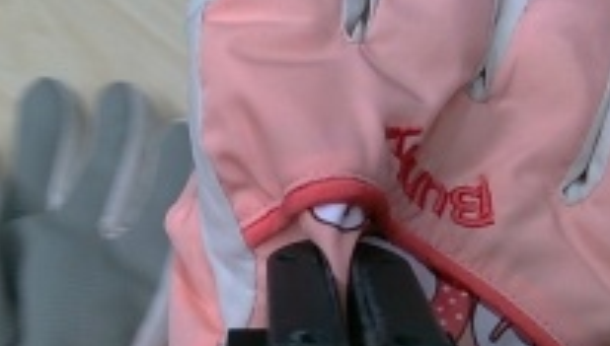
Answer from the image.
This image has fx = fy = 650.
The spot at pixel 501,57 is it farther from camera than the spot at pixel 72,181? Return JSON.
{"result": false}
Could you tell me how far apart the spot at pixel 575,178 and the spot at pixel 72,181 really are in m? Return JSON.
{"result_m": 0.191}
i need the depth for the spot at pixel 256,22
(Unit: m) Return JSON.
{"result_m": 0.100}
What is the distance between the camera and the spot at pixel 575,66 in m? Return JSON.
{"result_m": 0.104}
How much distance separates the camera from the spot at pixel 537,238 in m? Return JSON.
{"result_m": 0.097}
